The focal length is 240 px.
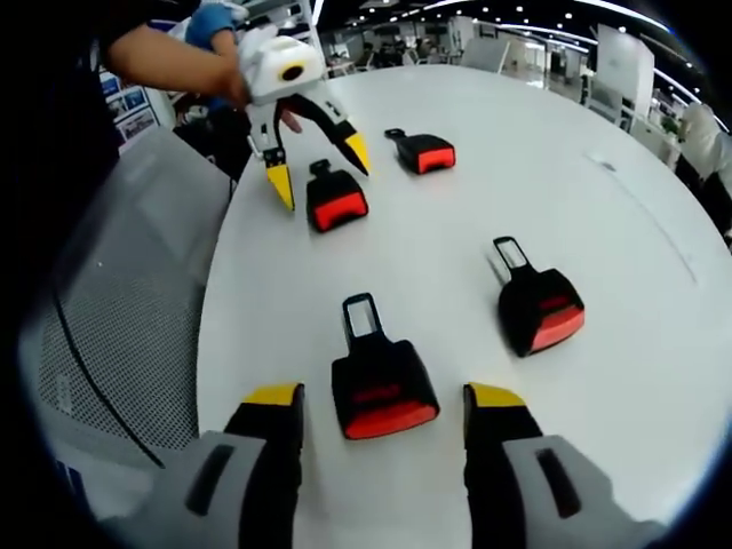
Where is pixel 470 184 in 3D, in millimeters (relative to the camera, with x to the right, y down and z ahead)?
(100, -100, 227)

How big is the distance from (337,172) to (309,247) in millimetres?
91

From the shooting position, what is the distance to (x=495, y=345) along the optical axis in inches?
5.23

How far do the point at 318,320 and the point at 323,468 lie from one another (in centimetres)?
10.1

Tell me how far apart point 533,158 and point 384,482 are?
383 millimetres

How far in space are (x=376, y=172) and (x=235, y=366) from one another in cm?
25.0

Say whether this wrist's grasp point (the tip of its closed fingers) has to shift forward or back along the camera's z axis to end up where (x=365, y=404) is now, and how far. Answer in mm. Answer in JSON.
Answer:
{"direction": "back", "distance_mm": 21}

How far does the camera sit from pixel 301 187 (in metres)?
0.279

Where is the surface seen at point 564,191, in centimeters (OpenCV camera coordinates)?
(22.1, -10.3, 20.4)

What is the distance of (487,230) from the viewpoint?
0.187 meters

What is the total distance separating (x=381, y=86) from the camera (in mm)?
659

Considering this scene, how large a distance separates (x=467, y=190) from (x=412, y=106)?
1.165 feet

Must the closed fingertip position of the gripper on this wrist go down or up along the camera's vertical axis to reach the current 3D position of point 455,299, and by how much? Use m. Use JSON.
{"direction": "up", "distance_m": 0.048}

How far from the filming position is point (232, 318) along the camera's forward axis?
17.9cm

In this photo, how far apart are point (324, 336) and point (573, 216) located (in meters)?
0.262

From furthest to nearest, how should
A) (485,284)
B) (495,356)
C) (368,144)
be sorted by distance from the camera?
(368,144) → (485,284) → (495,356)

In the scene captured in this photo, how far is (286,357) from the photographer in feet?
0.499

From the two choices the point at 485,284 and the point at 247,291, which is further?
the point at 247,291

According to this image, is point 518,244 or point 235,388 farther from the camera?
point 518,244

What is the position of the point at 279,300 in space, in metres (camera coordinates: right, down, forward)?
(-0.077, 0.017, 0.182)

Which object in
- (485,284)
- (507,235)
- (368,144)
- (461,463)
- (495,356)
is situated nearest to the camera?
(461,463)

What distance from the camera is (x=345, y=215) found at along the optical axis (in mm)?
206

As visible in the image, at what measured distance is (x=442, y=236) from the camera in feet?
0.627

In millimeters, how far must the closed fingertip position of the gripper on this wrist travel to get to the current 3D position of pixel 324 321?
64

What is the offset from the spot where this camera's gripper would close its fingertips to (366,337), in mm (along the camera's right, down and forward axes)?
(-9, -28, 10)

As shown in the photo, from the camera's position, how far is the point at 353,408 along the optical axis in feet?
0.341

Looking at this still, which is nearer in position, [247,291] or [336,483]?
[336,483]
